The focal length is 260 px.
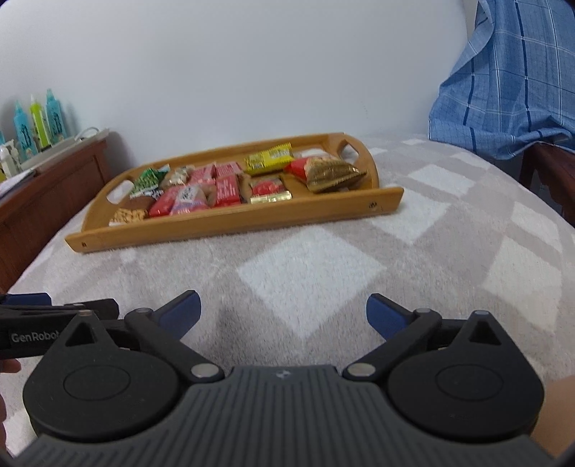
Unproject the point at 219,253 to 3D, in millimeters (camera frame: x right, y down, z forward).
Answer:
(-57, 21, 230)

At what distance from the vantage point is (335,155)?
364mm

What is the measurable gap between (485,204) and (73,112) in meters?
1.001

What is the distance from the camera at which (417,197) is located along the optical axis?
0.270m

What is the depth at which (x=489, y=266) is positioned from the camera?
6.78 inches

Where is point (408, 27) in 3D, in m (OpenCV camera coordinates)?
(0.309, -0.502, 0.475)

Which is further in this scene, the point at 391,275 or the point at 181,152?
the point at 181,152

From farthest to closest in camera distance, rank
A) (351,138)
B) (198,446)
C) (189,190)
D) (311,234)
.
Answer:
1. (351,138)
2. (189,190)
3. (311,234)
4. (198,446)

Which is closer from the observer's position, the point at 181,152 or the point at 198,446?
the point at 198,446

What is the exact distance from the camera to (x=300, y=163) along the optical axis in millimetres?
280

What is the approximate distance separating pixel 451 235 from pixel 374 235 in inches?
2.94

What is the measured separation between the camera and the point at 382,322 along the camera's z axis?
11.1cm

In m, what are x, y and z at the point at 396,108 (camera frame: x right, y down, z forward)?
(0.288, -0.308, 0.597)

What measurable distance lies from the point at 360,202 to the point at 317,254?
6.3 cm

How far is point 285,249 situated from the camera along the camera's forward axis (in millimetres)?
223

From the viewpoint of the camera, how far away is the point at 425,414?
38 mm

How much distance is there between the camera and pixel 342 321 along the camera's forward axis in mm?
159

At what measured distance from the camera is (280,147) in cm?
38.8

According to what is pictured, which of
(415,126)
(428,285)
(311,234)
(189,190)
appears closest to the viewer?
(428,285)

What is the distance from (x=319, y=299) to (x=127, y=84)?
732mm

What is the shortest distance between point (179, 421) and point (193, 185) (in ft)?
0.861

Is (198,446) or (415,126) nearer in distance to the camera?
(198,446)

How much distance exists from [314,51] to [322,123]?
0.608 ft
